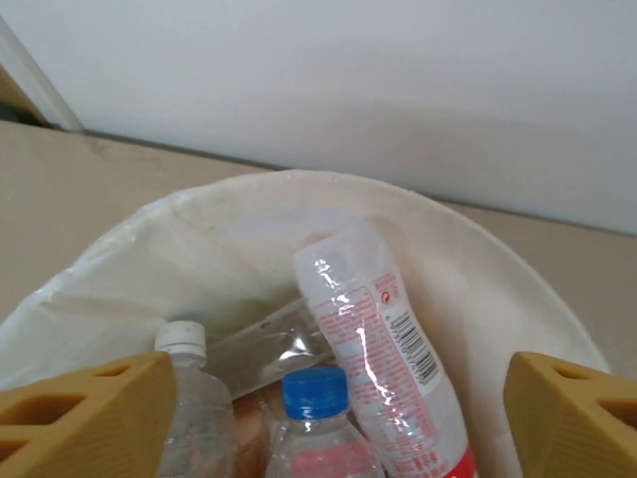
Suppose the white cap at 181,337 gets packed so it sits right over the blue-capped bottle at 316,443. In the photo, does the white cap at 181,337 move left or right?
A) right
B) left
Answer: A
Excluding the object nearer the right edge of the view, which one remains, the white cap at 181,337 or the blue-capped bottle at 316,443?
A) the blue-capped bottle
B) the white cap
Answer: B
